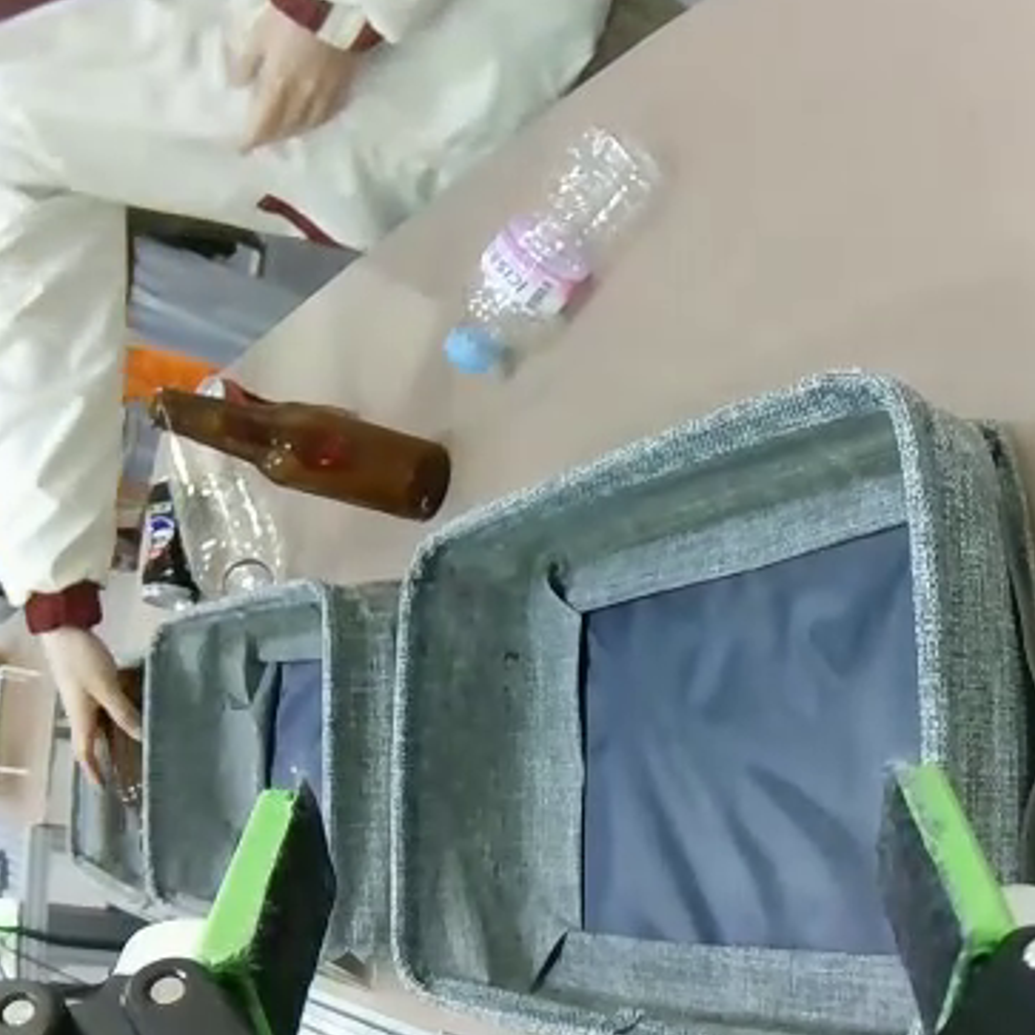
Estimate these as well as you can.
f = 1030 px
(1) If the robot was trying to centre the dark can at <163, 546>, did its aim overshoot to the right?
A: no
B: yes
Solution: B
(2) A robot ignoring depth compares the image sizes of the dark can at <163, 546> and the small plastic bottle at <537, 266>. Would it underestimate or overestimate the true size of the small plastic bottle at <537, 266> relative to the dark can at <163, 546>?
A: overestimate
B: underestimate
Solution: A
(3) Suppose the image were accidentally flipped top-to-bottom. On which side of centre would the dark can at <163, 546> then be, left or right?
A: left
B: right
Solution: A
